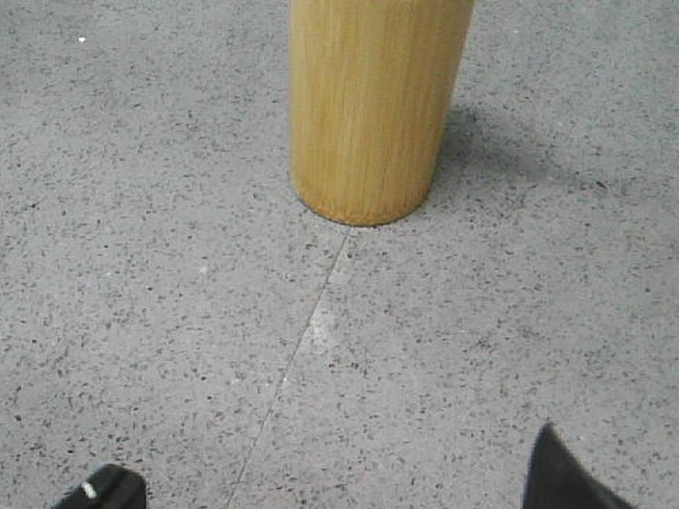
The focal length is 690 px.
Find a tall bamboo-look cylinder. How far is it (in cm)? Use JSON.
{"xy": [373, 62], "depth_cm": 28.8}
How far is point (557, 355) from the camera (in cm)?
33.0
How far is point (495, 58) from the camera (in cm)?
46.1
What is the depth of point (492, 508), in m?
0.287
